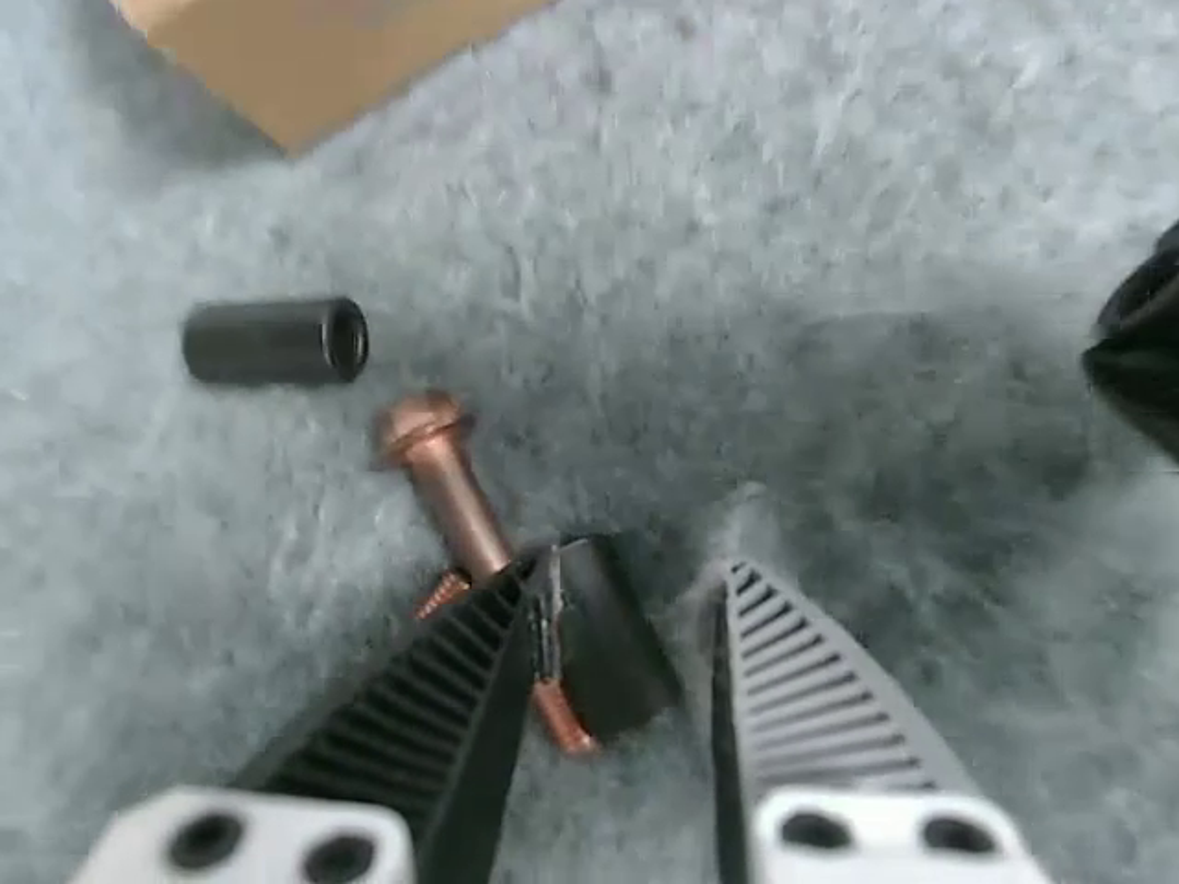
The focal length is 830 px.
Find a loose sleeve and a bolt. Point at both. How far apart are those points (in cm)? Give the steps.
Loose sleeve: at (279, 341), depth ≈ 16.7 cm
Bolt: at (448, 492), depth ≈ 16.1 cm
Offset in the image plane ≈ 4.6 cm
Depth offset = 16.7 - 16.1 = 0.6 cm
Distance = √(offset in the image plane² + depth offset²) = √(4.6² + 0.6²) = 4.6 cm
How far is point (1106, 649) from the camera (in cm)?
13.7
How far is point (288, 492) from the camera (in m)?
0.176
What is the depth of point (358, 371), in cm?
17.5
